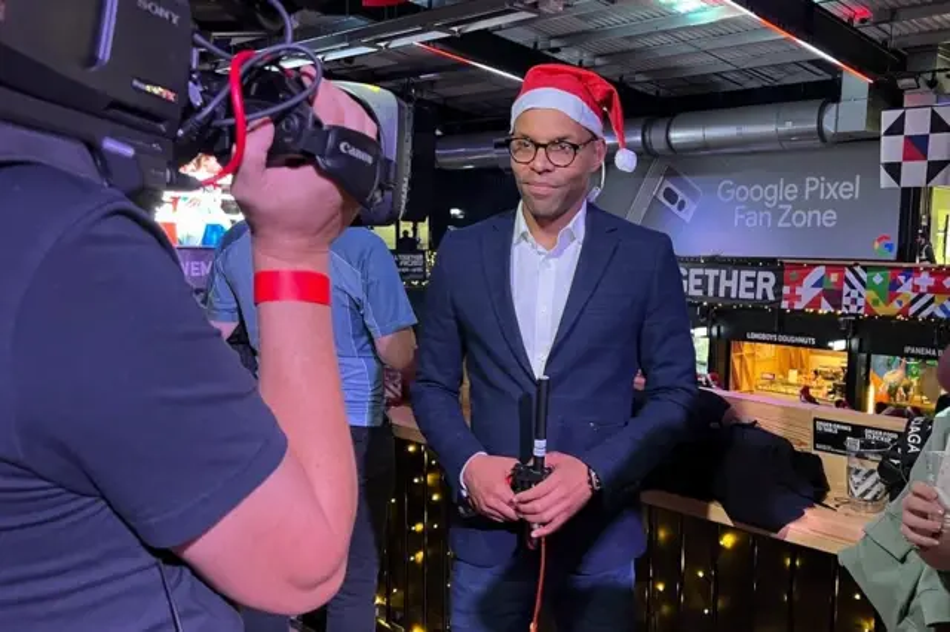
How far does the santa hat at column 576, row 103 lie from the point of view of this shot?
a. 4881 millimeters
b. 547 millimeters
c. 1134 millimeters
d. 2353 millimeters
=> d. 2353 millimeters
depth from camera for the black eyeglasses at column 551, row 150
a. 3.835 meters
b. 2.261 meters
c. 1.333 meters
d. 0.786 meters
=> b. 2.261 meters
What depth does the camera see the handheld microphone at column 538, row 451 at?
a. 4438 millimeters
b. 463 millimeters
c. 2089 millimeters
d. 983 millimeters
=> c. 2089 millimeters
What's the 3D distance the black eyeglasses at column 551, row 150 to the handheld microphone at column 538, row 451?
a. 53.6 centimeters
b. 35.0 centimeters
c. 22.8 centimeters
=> a. 53.6 centimeters
